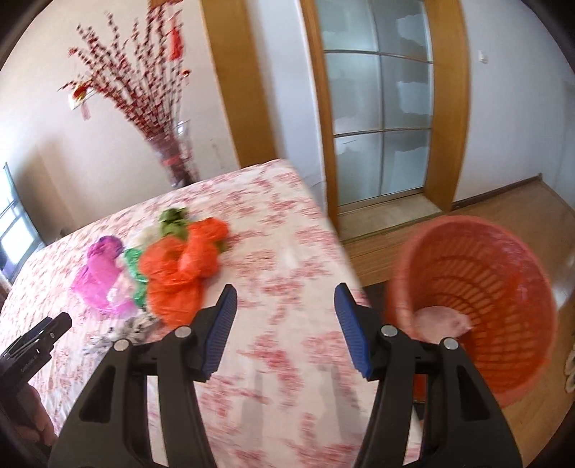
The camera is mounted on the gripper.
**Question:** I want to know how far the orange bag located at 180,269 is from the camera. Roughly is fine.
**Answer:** 224 millimetres

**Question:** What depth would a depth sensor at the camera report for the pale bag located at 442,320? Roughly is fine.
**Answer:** 314 millimetres

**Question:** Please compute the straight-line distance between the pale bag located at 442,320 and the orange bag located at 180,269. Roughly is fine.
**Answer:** 436 millimetres

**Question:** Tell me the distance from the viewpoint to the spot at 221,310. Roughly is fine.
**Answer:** 92 millimetres

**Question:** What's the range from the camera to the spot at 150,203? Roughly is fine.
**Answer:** 455 millimetres

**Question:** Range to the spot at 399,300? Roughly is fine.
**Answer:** 200 millimetres

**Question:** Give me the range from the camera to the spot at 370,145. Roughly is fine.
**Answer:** 1258 millimetres

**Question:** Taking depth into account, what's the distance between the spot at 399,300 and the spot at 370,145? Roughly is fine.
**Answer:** 1304 millimetres

